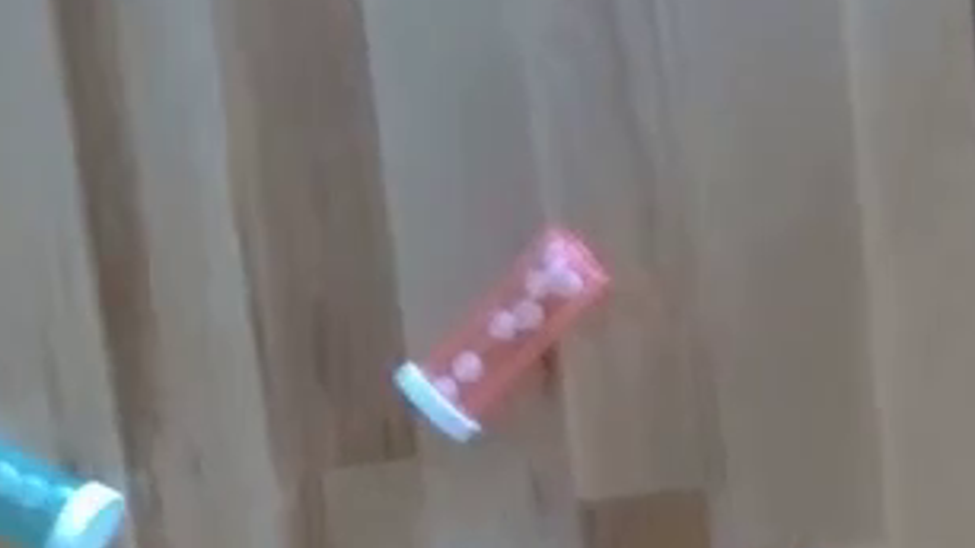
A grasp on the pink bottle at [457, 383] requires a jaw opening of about 2.3 cm.
